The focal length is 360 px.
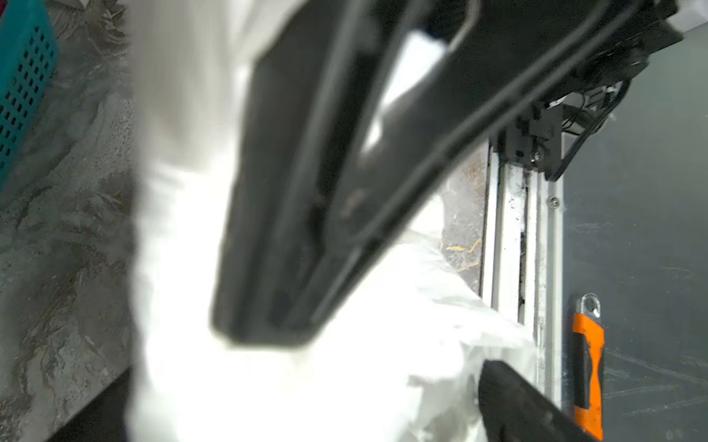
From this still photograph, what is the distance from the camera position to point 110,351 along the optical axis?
11.11 inches

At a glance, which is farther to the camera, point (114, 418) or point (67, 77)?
point (67, 77)

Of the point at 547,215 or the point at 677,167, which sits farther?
the point at 677,167

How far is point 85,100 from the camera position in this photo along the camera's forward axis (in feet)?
0.960

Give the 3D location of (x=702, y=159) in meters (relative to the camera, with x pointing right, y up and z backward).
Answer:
(0.426, 0.074, -0.478)

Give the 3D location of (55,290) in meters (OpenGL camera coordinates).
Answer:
(-0.240, -0.052, -0.275)

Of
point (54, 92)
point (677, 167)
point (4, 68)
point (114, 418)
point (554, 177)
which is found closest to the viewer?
point (114, 418)

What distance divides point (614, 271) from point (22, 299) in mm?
560

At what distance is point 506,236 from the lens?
1.291 ft

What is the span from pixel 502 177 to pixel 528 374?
30.2 centimetres

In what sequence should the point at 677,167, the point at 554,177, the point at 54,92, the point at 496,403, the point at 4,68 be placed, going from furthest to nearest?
the point at 677,167
the point at 554,177
the point at 54,92
the point at 4,68
the point at 496,403

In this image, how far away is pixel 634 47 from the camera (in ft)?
0.954

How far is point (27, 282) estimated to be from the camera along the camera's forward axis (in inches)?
10.62

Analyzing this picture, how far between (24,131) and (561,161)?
0.518 m

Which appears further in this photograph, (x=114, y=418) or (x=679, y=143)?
(x=679, y=143)

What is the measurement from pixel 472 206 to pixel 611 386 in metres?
0.212

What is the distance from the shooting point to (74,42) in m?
0.294

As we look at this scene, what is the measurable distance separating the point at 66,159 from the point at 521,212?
0.441m

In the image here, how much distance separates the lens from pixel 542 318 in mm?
391

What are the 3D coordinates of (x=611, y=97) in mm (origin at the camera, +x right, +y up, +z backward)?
(277, 128, -404)

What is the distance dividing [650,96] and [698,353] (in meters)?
0.279

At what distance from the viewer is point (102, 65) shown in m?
0.299

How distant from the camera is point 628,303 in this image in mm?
420
